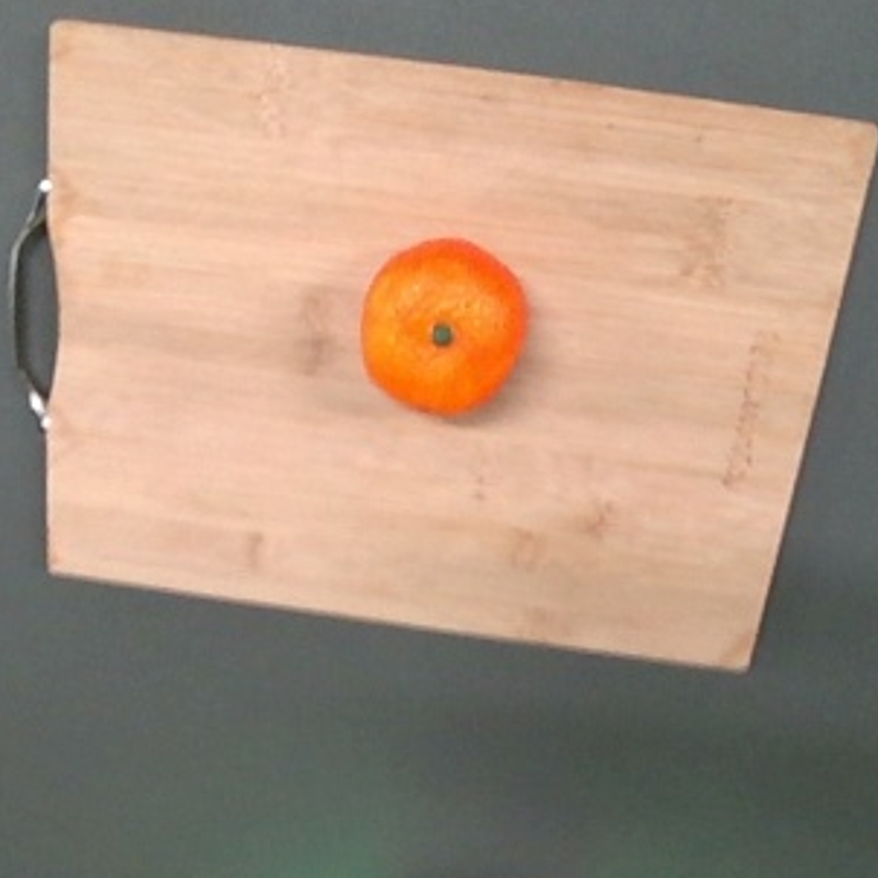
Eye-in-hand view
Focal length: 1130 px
<question>Viewed in portrait after a clockwise quarter-turn, does the cutting board seen at (239, 178) lie toward the top or bottom?</question>
<answer>top</answer>
<question>With a single light equally far from each, which of the cutting board seen at (239, 178) or the orange seen at (446, 309) would shade a tinier patch of the surface behind it?</question>
<answer>the orange</answer>
<question>Which item needs a wide doorway for the arm to carry it through, the orange seen at (446, 309) or the cutting board seen at (239, 178)?</question>
<answer>the cutting board</answer>
